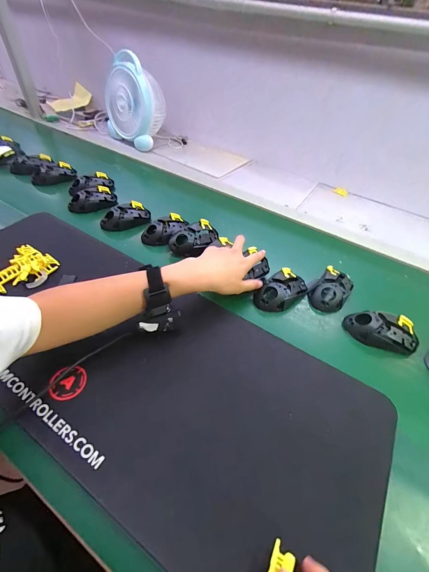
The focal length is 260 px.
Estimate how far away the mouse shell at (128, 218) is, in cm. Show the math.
Edges: (100, 225), (149, 211)
Actual size ≈ 12.3 cm
Size in the image = √((149 - 100)² + (225 - 211)²) = 51 px
Depth = focal length · actual size / size in the image = 260 · 12.3 / 51 = 62.7 cm
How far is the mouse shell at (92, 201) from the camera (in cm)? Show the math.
Edges: (68, 208), (116, 194)
Actual size ≈ 12.6 cm
Size in the image = √((116 - 68)² + (208 - 194)²) = 50 px
Depth = focal length · actual size / size in the image = 260 · 12.6 / 50 = 65.5 cm
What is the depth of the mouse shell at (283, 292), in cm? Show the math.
Edges: (258, 309), (300, 277)
Actual size ≈ 10.1 cm
Size in the image = √((300 - 258)² + (309 - 277)²) = 53 px
Depth = focal length · actual size / size in the image = 260 · 10.1 / 53 = 49.5 cm
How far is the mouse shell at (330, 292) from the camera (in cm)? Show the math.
Edges: (342, 272), (317, 310)
Actual size ≈ 8.9 cm
Size in the image = √((342 - 317)² + (310 - 272)²) = 45 px
Depth = focal length · actual size / size in the image = 260 · 8.9 / 45 = 51.4 cm
